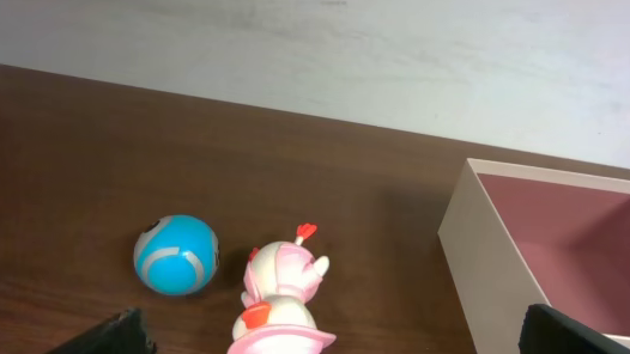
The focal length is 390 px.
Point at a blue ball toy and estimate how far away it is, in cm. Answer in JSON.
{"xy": [177, 246], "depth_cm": 26.5}
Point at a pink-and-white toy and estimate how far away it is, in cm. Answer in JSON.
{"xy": [279, 343], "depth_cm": 22.8}
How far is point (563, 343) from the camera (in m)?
0.079
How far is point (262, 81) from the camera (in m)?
0.600
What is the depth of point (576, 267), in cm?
40.1
